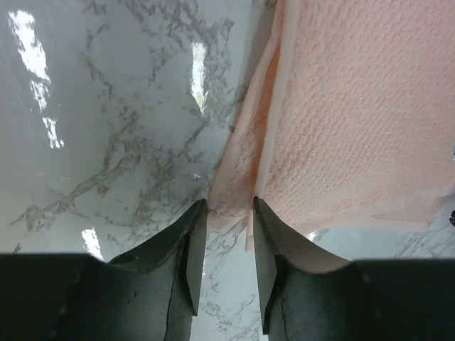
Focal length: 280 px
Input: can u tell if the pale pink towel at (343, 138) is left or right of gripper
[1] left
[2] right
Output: 2
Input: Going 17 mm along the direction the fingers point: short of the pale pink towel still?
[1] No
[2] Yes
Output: 2
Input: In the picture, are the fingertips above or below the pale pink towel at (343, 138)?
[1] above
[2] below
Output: 2
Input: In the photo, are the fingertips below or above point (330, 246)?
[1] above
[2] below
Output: 1
